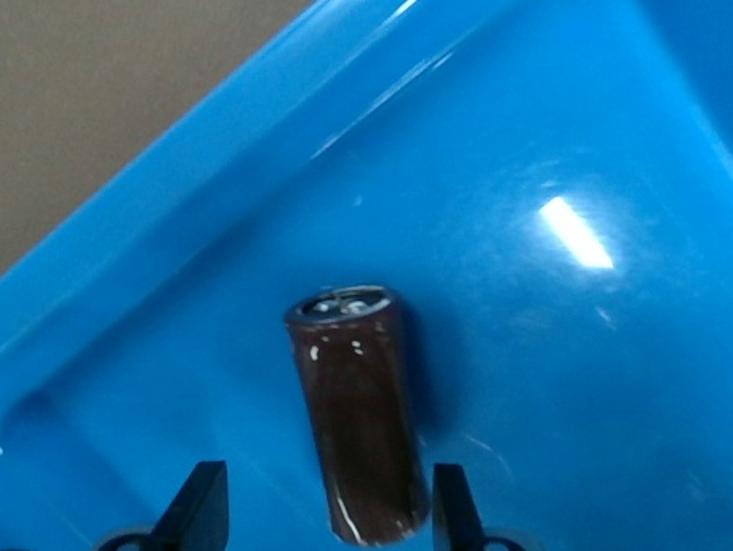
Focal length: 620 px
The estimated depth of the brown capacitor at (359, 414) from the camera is 15 cm.
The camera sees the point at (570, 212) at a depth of 16 cm.
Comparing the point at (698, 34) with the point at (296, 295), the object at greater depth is the point at (296, 295).
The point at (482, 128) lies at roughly 16 cm from the camera.
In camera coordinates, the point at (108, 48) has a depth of 16 cm.
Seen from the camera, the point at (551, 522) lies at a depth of 19 cm.
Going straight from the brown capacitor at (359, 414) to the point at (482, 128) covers 8 cm.
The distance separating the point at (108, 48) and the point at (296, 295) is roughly 8 cm.
